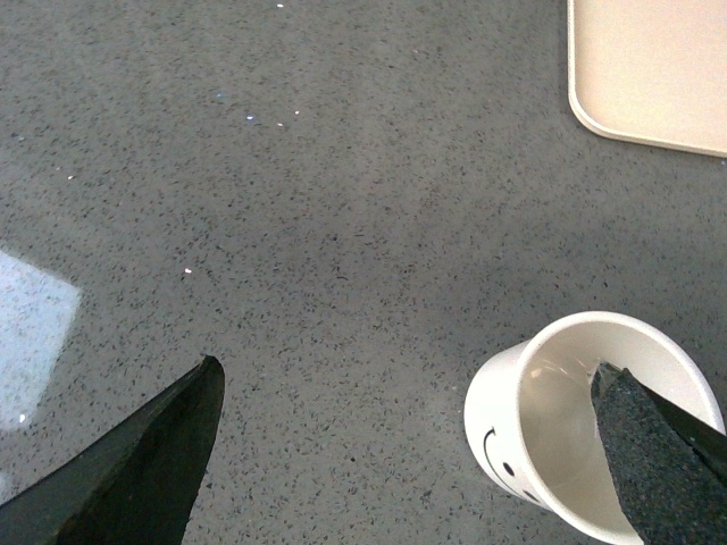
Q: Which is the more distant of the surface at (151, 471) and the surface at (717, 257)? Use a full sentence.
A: Between the surface at (151, 471) and the surface at (717, 257), the more distant from the lens is the surface at (717, 257).
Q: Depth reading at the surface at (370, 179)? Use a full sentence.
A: As far as I can tell, the surface at (370, 179) is 0.311 m from the camera.
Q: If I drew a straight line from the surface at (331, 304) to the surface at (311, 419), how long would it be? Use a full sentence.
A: Measured point to point, the surface at (331, 304) and the surface at (311, 419) are 0.069 m apart.
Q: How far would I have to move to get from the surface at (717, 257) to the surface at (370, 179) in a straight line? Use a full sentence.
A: The estimated distance from the surface at (370, 179) to the surface at (717, 257) is 0.247 m.
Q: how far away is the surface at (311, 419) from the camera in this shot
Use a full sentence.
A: The depth of the surface at (311, 419) is 0.260 m.
